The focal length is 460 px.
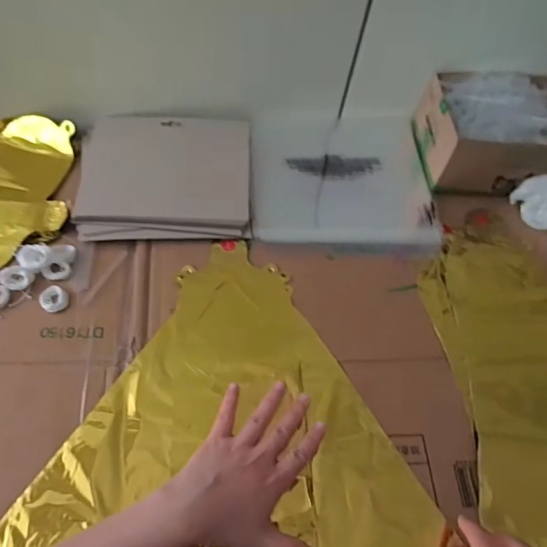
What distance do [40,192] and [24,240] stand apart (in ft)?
0.397

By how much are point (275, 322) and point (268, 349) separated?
0.110ft

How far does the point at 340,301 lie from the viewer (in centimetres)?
50.9

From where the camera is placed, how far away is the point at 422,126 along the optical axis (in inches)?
25.46

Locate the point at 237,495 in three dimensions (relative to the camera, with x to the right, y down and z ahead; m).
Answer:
(-0.028, 0.171, 0.331)

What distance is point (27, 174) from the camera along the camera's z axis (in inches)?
23.51

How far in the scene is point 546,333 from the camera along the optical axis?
501mm

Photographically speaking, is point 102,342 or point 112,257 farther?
point 112,257

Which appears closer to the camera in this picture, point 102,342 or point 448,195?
point 102,342

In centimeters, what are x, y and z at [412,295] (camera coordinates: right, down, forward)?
(14.3, 3.0, 51.7)

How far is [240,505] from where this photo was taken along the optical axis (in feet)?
1.074

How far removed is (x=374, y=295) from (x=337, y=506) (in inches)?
8.84

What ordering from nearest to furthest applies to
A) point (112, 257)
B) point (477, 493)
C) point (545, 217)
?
point (477, 493)
point (112, 257)
point (545, 217)

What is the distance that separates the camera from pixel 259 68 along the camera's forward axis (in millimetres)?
700

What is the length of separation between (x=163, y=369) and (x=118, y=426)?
6.9 centimetres

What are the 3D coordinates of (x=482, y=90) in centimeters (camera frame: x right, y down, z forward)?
(23.0, -19.7, 60.7)

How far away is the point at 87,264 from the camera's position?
497mm

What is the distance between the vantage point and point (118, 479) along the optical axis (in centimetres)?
36.8

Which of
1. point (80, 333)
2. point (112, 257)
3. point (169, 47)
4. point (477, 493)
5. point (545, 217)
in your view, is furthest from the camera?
point (169, 47)

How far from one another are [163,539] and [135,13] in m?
0.618

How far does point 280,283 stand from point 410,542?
27.6cm

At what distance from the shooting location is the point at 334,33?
0.689 m

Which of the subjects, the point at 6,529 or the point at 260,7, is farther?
the point at 260,7
